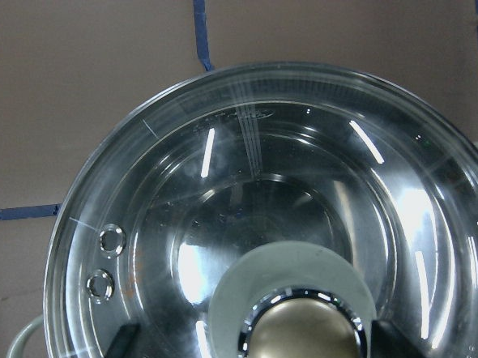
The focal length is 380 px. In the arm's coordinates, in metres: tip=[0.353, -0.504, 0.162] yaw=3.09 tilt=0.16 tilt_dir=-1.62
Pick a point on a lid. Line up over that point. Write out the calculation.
Lid: at (248, 157)
Going straight down, the gripper lands at: (252, 330)
Offset right in the image: about 0.005 m
Offset up in the image: about 0.088 m
Image right, in the arm's axes = (cos(yaw), sin(yaw)) = (cos(3.09), sin(3.09)) = (-0.999, 0.052)
Image up, in the arm's axes = (-sin(yaw), cos(yaw)) = (-0.052, -0.999)
Move = offset right * image right + offset up * image up = 0.005 * (-0.999, 0.052) + 0.088 * (-0.052, -0.999) = (-0.010, -0.088) m
New position = tip + move = (0.353, -0.504) + (-0.010, -0.088) = (0.343, -0.592) m
Distance to move = sqrt((-0.010)^2 + (-0.088)^2) = 0.089 m
Already lined up (within 0.02 m)? 0.089 >= 0.02, so no
